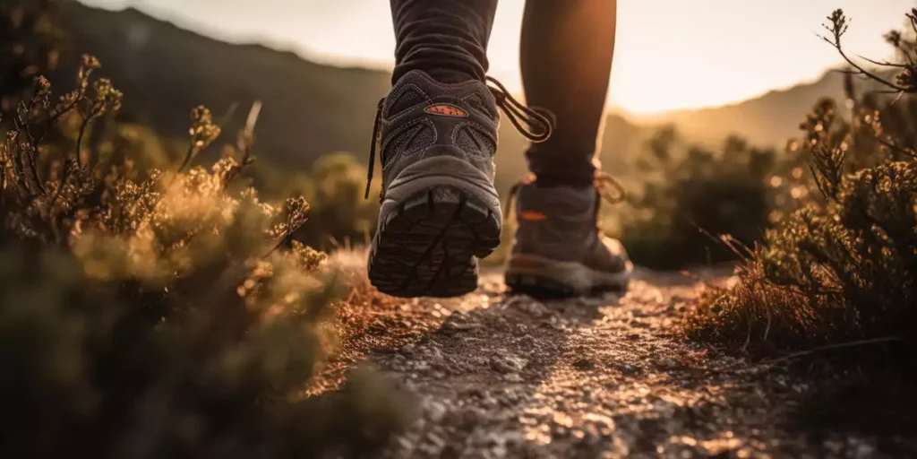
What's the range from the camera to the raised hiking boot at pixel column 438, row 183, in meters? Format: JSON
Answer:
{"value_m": 0.573}
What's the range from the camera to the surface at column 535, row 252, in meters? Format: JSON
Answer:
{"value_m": 0.859}
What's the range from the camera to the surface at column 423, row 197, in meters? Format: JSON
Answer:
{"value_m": 0.570}
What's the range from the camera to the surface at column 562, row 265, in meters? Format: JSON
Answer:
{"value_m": 0.855}
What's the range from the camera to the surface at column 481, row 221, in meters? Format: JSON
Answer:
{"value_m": 0.585}
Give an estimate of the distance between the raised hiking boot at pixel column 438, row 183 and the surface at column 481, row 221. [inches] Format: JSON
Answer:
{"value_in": 1.8}
